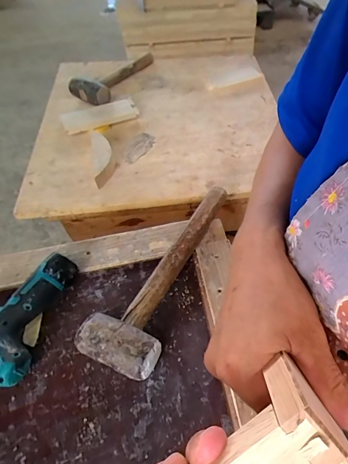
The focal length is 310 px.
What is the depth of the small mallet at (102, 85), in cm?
89.1
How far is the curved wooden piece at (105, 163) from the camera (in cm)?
72.6
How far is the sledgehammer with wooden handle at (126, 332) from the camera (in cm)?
50.0
